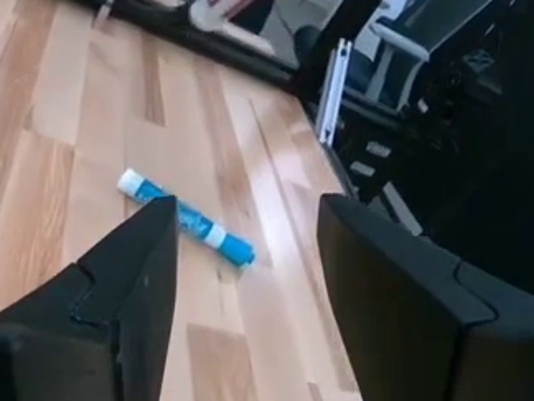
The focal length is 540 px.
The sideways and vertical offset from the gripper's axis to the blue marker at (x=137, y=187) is 0.063 m to the left and 0.130 m down.
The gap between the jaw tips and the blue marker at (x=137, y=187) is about 0.315 m.
